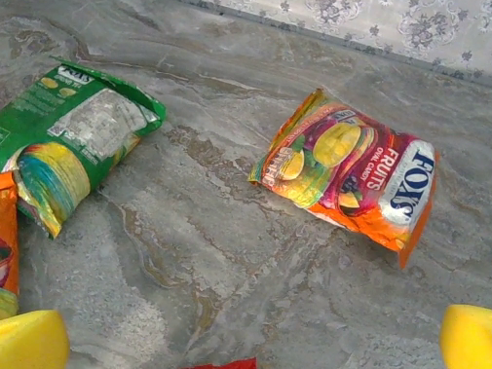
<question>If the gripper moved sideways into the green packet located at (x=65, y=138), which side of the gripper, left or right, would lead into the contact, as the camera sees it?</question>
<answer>left</answer>
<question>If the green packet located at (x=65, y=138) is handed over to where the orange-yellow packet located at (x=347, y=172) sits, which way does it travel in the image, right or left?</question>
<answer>right</answer>
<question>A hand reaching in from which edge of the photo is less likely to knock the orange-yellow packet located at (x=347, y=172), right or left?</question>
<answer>left</answer>
